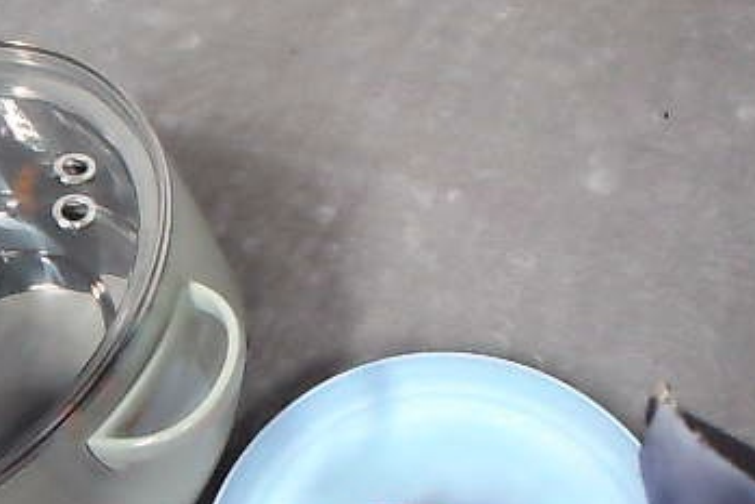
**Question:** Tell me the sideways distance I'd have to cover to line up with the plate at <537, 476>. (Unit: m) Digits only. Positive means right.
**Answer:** 0.096

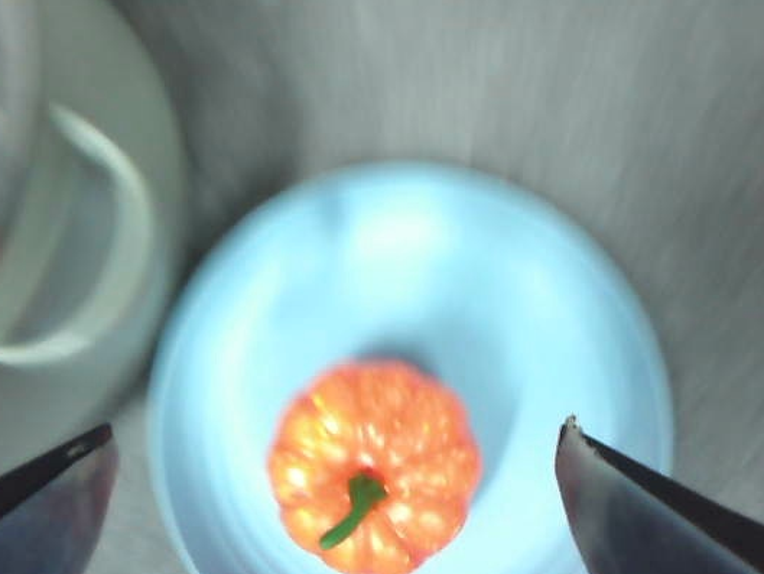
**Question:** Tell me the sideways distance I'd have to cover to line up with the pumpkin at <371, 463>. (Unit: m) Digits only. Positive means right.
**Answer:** 0.012

